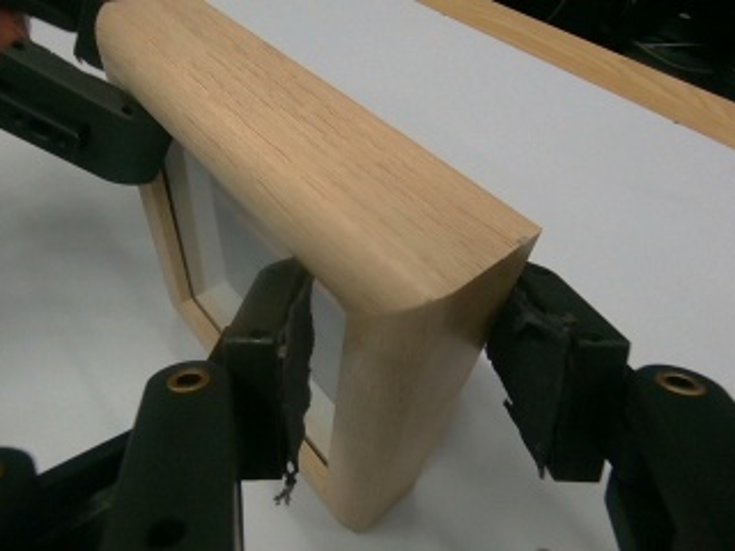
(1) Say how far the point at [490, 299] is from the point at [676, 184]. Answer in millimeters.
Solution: 255
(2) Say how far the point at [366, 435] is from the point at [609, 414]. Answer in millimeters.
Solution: 43
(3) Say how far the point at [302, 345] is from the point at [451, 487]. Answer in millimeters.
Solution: 118
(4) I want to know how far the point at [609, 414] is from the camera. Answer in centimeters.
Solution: 7.4
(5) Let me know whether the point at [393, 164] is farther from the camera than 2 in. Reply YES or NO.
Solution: YES.
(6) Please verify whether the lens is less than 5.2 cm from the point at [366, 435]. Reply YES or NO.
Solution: NO.
